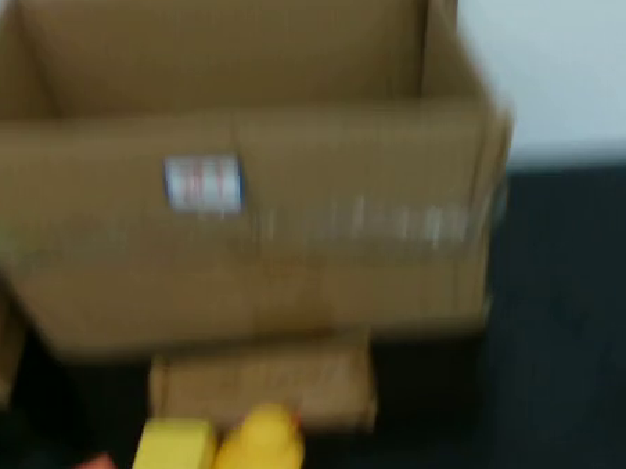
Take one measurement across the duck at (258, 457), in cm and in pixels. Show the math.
Actual size ≈ 4.8 cm
Edge pixels: (216, 457), (303, 457)
Size in pixels = 303 - 216 = 87 px
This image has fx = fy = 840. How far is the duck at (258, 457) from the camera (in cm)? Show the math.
Distance from the camera = focal length · actual size / size in pixels = 840 · 4.8 / 87 = 46.3 cm
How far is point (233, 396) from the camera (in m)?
0.507
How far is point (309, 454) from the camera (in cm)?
49.4
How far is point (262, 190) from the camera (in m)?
0.437
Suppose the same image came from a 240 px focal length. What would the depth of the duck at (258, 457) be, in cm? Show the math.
Distance from the camera = focal length · actual size / size in pixels = 240 · 4.8 / 87 = 13.2 cm
